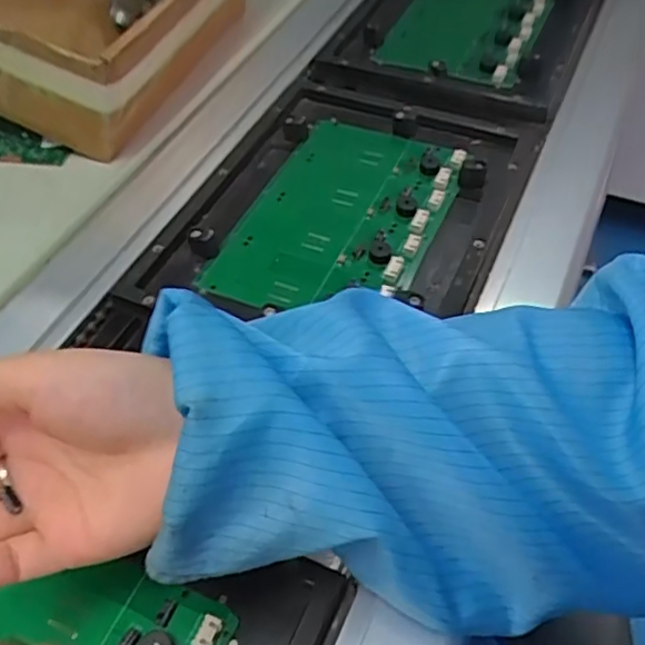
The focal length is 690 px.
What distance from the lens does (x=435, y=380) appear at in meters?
0.265

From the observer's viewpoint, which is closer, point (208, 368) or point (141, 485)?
point (208, 368)

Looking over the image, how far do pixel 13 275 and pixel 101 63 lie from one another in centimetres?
13.5

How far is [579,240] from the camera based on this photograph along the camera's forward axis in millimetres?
631

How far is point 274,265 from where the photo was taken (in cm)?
42.0

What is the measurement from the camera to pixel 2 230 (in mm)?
428

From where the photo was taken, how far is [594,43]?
0.556m

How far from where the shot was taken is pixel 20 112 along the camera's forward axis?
47.0 cm

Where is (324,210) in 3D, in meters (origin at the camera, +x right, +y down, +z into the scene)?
(0.001, -0.072, 0.445)

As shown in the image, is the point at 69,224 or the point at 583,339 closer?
the point at 583,339

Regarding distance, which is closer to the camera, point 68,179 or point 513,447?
point 513,447

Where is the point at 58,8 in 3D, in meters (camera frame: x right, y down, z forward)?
(-0.209, -0.248, 0.544)

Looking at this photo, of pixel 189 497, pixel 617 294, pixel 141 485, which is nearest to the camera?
pixel 189 497

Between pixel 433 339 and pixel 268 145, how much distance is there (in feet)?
0.932

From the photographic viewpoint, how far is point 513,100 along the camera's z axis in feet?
1.772

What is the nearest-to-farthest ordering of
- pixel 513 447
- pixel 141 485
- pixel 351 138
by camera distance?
1. pixel 141 485
2. pixel 513 447
3. pixel 351 138

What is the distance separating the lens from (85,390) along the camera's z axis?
0.758 ft

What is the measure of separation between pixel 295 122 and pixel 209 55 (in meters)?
0.076

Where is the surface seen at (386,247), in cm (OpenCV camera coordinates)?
(3.9, -4.5, 41.6)

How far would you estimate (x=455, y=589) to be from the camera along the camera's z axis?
0.270 metres

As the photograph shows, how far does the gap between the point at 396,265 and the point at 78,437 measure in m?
0.226

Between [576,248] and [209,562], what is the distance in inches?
20.02

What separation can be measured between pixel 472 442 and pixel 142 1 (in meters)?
0.424
